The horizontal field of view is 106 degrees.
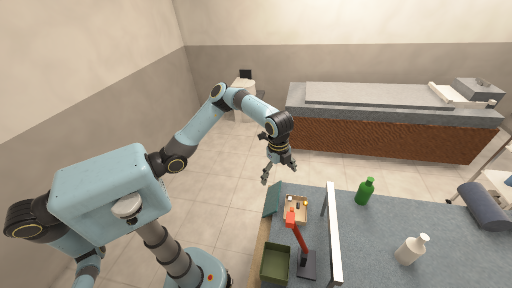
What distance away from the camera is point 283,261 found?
1053mm

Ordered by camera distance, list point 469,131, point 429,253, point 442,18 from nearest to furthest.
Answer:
point 429,253 < point 469,131 < point 442,18

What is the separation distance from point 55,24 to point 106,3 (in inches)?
24.18

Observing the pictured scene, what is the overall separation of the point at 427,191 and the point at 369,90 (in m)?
1.380

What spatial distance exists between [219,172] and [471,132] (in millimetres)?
2983

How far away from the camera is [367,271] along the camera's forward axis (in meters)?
0.998

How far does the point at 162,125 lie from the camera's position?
302.5 centimetres

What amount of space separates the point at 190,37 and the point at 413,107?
334.2 cm

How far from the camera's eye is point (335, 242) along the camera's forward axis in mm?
838

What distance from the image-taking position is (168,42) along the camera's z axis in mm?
2985

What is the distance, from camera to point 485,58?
2.596 metres

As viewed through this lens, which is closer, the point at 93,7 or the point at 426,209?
the point at 426,209

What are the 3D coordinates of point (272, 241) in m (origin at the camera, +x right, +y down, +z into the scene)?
(0.096, 0.567, 1.140)

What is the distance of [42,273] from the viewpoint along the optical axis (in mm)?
1702

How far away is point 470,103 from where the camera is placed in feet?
7.050

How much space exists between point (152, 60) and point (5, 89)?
1562mm

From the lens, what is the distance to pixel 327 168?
8.665 ft

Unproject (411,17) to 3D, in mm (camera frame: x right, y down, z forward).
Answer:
(1981, -1612, 2497)

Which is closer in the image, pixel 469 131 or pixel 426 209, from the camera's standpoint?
pixel 426 209

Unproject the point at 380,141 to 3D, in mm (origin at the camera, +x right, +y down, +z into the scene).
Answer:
(1578, -32, 2484)

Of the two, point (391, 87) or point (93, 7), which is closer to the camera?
point (93, 7)

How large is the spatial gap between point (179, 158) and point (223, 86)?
341 millimetres

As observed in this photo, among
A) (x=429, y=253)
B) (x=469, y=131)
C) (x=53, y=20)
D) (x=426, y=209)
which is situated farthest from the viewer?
(x=469, y=131)
